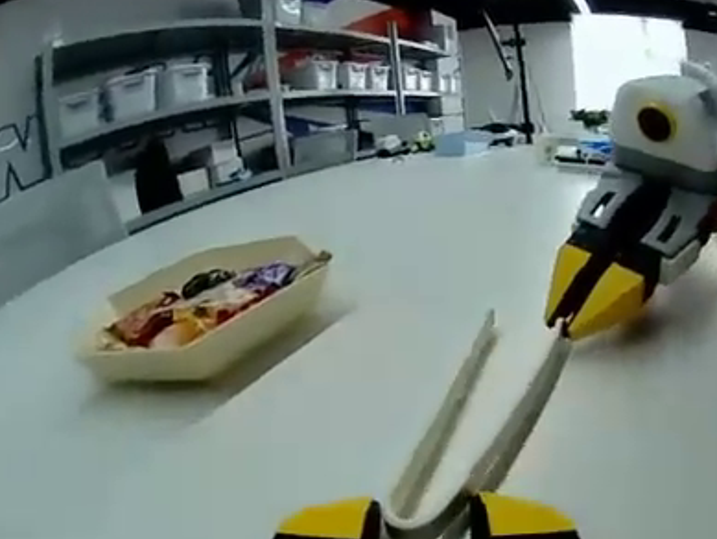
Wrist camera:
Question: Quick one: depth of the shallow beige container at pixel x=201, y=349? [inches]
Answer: 7.5 inches.

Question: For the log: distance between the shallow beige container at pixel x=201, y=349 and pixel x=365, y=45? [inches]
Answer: 151.0 inches.

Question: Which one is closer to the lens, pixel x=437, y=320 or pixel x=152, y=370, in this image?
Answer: Pixel x=152, y=370.

